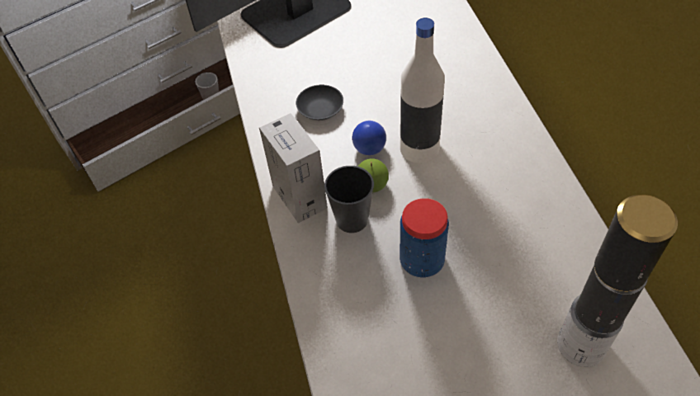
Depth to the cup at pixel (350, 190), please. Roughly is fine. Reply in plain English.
Depth: 4 feet.

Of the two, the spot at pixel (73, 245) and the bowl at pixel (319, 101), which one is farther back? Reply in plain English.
My answer is the spot at pixel (73, 245).

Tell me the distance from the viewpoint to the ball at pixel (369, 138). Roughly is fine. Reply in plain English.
I'd say 4 feet.

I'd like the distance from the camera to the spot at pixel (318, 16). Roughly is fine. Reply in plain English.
Depth: 5 feet.

